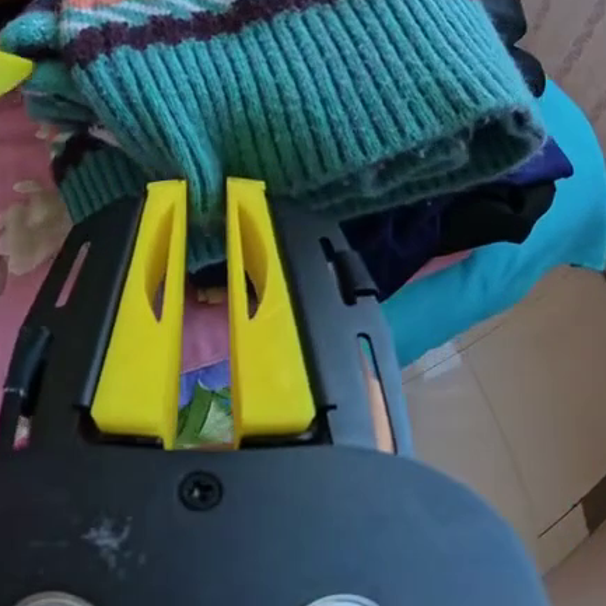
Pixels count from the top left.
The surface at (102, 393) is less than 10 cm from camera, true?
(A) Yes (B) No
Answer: (A) Yes
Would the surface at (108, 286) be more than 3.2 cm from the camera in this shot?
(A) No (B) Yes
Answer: (B) Yes
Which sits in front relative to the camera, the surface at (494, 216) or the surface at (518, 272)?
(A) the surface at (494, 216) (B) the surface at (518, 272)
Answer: (A) the surface at (494, 216)
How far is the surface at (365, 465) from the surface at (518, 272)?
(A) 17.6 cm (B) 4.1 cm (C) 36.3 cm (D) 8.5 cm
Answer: (C) 36.3 cm
